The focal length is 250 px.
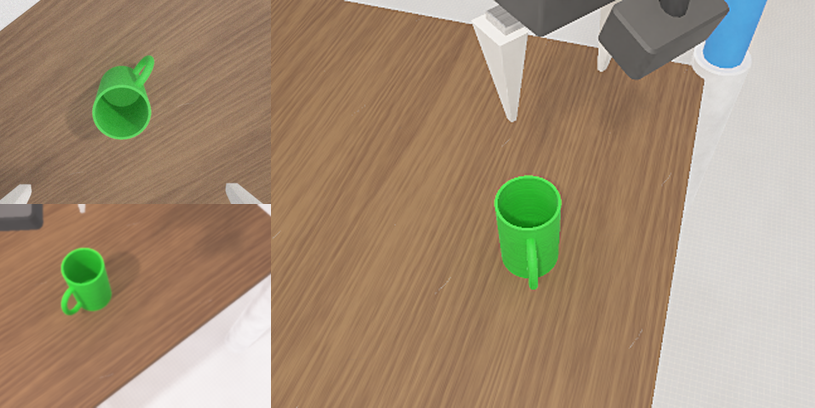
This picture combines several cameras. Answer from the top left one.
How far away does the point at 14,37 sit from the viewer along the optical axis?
0.36 m

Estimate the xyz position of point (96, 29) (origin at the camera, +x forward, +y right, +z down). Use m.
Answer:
(0.364, -0.058, -0.109)

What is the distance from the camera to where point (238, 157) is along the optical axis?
454 mm

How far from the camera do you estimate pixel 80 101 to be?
401mm

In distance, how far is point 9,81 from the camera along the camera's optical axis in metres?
0.38

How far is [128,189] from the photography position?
18.32 inches

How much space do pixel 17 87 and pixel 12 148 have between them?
0.368 feet

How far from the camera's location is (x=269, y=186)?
0.48 m

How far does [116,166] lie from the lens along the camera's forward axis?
0.45 meters

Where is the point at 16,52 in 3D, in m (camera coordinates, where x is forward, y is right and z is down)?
(0.369, -0.181, -0.075)

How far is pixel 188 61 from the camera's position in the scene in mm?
388

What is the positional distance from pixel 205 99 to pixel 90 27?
8.58 inches

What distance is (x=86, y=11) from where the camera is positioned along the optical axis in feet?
1.16

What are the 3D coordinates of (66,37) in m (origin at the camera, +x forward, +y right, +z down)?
(0.365, -0.103, -0.097)
